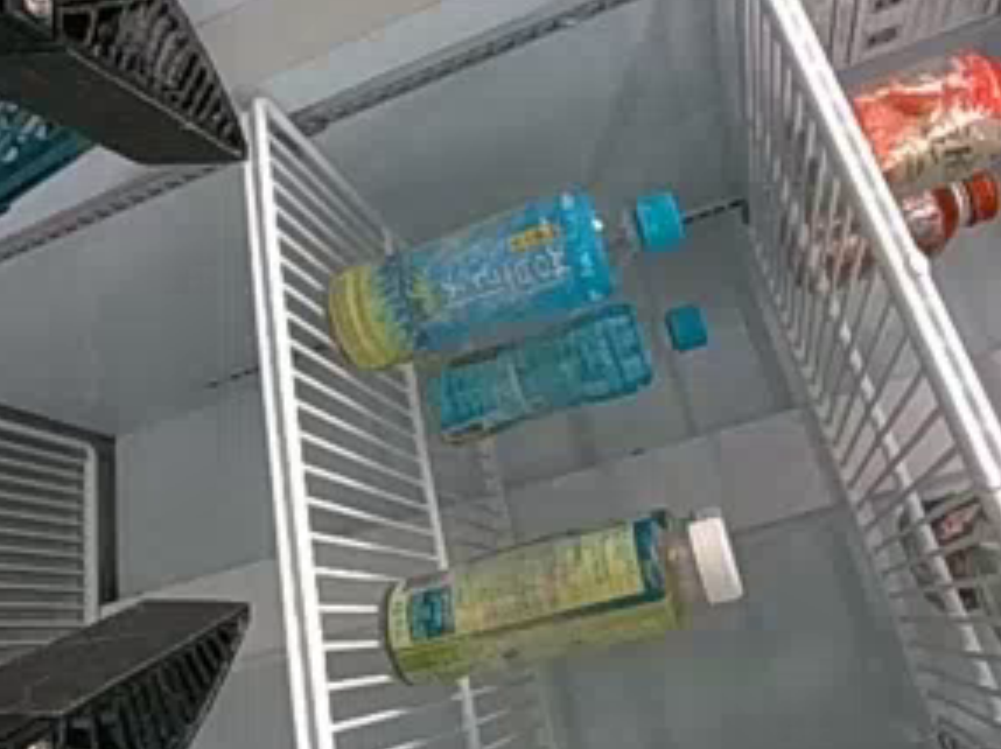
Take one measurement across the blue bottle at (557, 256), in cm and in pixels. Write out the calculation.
Physical size: about 20.2 cm
Endpoints: (339, 337), (677, 213)
Apparent size = sqrt((677 - 339)^2 + (337 - 213)^2) = 360 px
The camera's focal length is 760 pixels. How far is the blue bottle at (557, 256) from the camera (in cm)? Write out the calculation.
Depth = focal length * physical size / apparent size = 760 * 20.2 / 360 = 42.6 cm
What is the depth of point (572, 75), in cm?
49.2
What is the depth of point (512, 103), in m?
0.505
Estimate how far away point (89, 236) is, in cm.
53.5
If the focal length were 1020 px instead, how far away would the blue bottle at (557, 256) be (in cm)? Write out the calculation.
Depth = focal length * physical size / apparent size = 1020 * 20.2 / 360 = 57.2 cm
